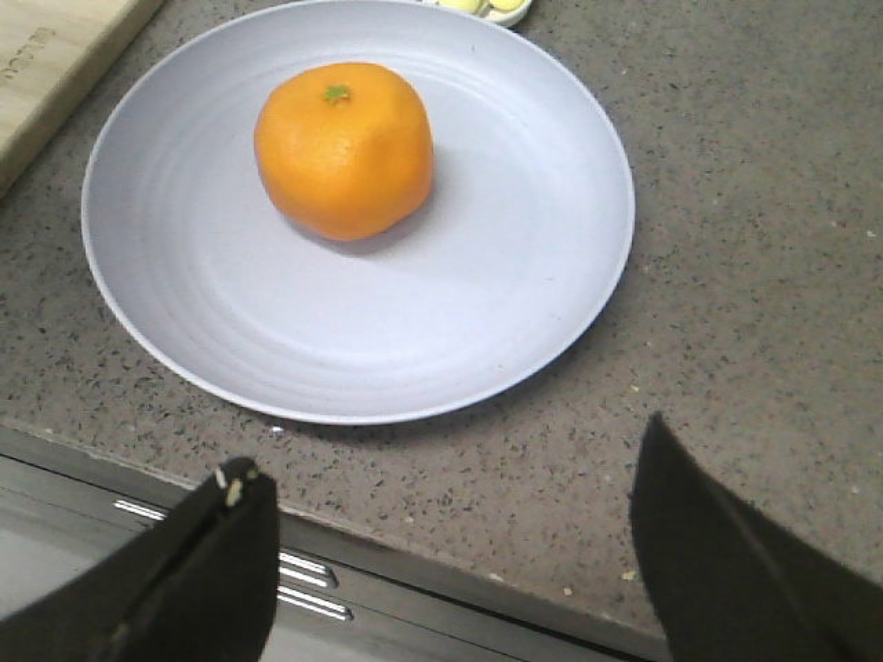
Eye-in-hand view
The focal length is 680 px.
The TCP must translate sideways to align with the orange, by 4 cm to the left.
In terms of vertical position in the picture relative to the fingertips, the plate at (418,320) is further up.
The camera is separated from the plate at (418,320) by 29 cm.
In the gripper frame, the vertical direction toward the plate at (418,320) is down.
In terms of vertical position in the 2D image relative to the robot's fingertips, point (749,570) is further down.
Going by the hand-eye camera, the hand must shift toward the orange up.
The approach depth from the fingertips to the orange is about 17 cm.
